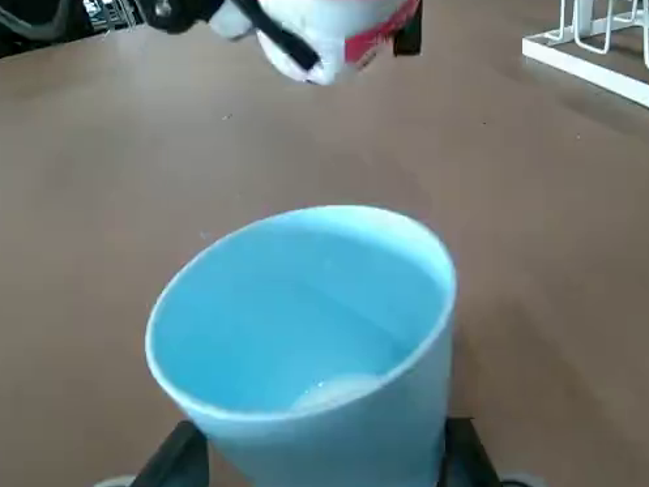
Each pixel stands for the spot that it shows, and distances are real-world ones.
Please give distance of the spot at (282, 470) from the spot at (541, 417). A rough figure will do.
The distance is about 104 mm.
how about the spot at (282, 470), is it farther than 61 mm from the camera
Yes
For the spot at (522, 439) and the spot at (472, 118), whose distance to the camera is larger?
It's the spot at (472, 118).
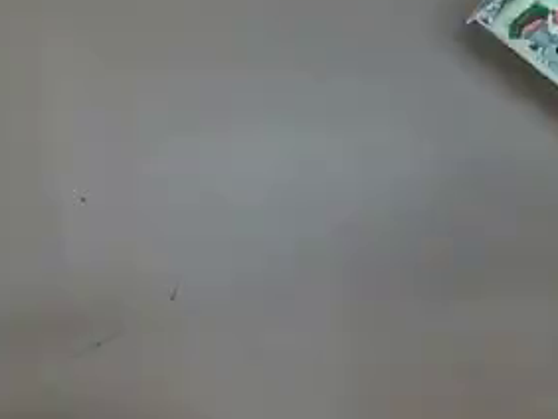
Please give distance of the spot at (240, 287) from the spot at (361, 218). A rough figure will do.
The distance is about 108 mm.
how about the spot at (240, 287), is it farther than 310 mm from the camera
Yes
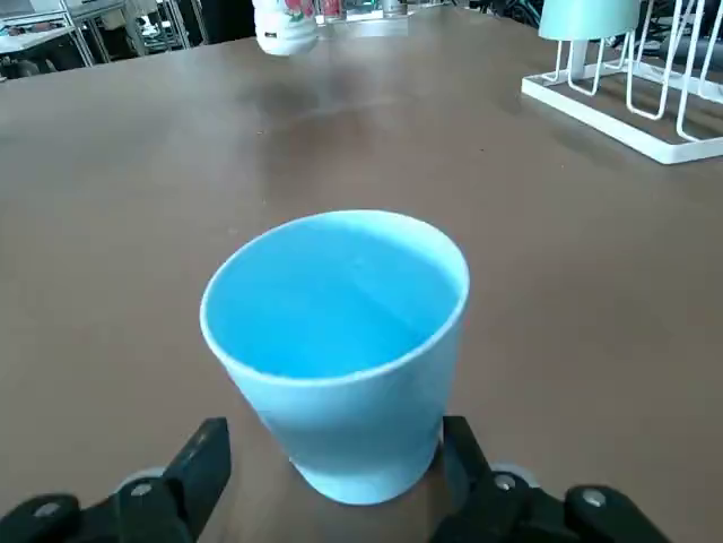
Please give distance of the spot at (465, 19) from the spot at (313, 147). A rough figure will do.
The distance is about 685 mm.
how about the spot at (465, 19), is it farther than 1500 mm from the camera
No
